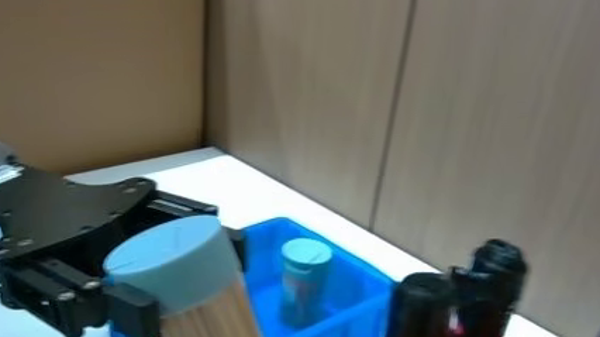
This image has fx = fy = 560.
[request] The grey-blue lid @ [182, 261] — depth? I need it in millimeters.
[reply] 198 millimeters.
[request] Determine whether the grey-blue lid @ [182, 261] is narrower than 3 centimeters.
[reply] No.
